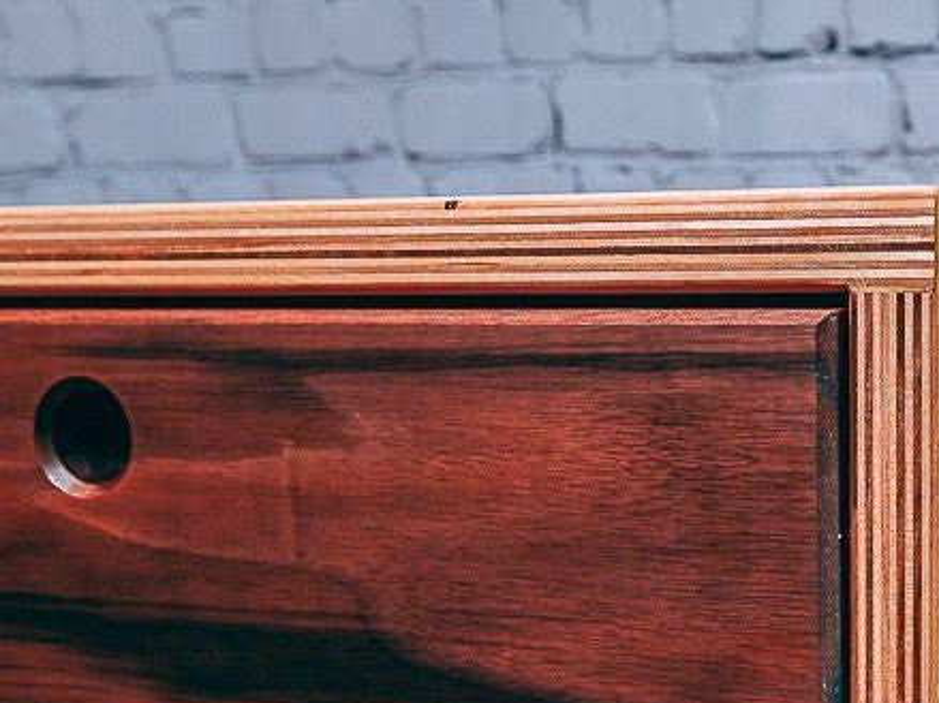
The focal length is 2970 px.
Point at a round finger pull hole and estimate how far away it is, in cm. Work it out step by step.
Position in the image: (82, 436)
Edges: (71, 377), (90, 492)
Apparent size = sqrt((90 - 71)^2 + (492 - 377)^2) = 117 px
Real size: about 2.7 cm
Depth = focal length * real size / apparent size = 2970 * 2.7 / 117 = 68.5 cm
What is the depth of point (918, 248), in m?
0.596
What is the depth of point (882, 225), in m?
0.597
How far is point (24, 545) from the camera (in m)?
0.683
